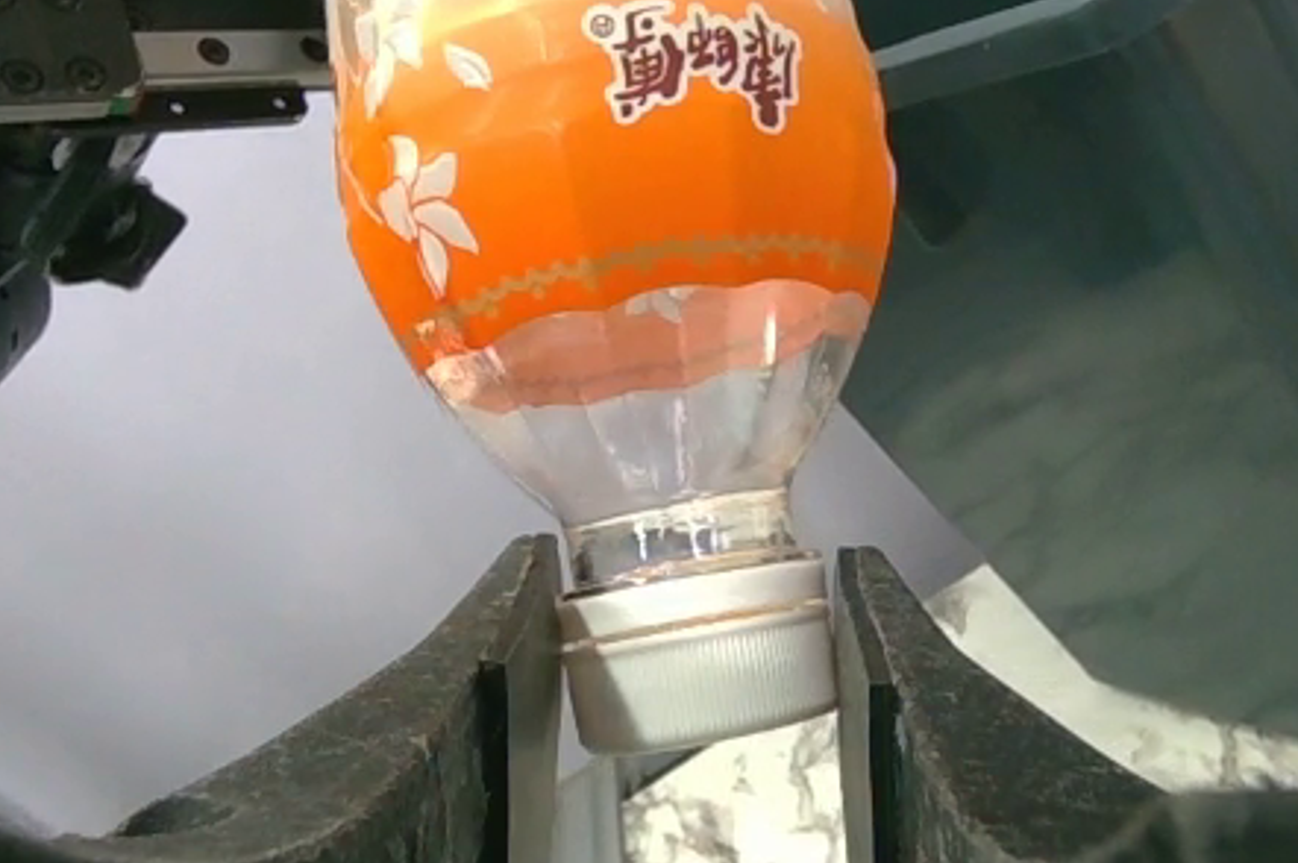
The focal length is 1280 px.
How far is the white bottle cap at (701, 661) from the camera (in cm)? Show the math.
Actual span: about 1.7 cm
Edge pixels: (687, 575), (714, 740)
Span in pixels = sqrt((714 - 687)^2 + (740 - 575)^2) = 167 px
Distance = focal length * actual span / span in pixels = 1280 * 1.7 / 167 = 13.0 cm
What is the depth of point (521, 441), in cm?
13.3
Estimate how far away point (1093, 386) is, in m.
0.386
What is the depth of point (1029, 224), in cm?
33.9
